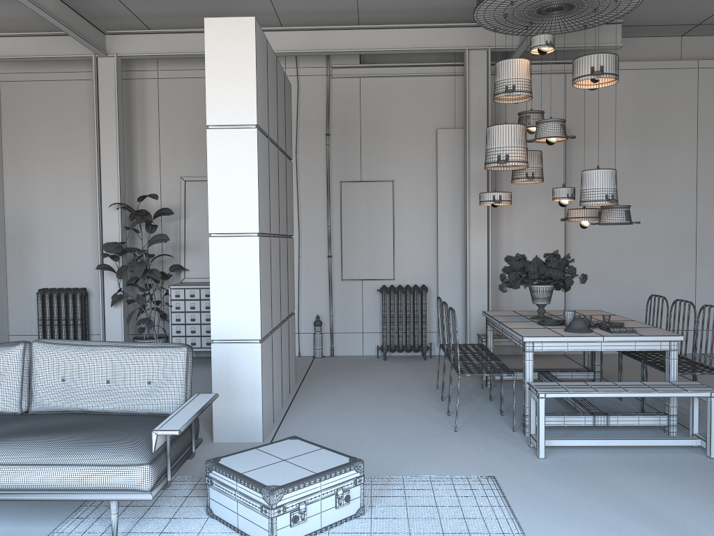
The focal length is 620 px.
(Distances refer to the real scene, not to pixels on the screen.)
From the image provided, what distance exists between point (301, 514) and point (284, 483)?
0.59ft

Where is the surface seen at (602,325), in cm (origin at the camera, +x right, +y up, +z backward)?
(205, -48, -518)

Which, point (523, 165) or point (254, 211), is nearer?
point (254, 211)

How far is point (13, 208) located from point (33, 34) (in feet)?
7.61

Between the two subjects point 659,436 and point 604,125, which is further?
point 604,125

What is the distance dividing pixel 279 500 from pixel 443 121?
6.20 m

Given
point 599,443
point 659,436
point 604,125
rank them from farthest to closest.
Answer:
point 604,125
point 659,436
point 599,443

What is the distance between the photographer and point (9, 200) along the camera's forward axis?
27.7 ft

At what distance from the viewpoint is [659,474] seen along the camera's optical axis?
4036 mm

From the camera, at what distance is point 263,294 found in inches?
192

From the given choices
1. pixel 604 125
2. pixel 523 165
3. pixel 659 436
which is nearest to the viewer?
pixel 659 436

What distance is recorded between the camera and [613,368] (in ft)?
24.3

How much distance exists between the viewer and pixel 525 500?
3.67 metres

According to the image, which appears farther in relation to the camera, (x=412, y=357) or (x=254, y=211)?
(x=412, y=357)

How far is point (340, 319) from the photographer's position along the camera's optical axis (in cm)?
837

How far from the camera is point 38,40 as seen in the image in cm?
769

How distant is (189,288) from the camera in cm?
774

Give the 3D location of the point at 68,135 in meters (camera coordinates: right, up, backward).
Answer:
(-3.90, 1.80, -8.37)

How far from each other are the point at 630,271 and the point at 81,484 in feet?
23.9

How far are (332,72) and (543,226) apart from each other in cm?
344

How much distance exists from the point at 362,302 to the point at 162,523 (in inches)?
203

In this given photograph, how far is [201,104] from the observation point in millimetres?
8302

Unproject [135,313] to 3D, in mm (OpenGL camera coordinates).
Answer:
(-3024, -614, -8446)
